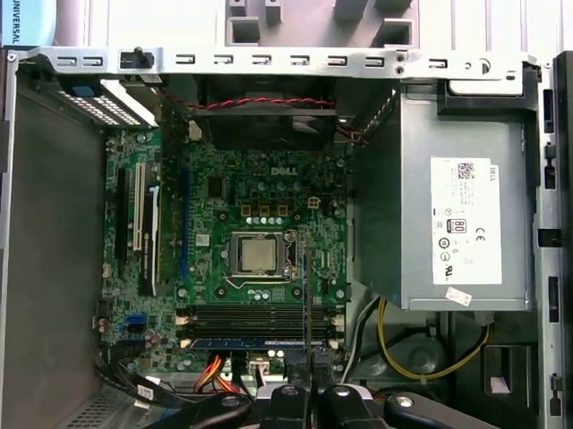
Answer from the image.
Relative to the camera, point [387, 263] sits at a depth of 10 inches.
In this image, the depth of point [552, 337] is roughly 8 inches.
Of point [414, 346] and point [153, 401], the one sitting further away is point [414, 346].
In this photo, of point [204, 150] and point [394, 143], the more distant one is point [204, 150].
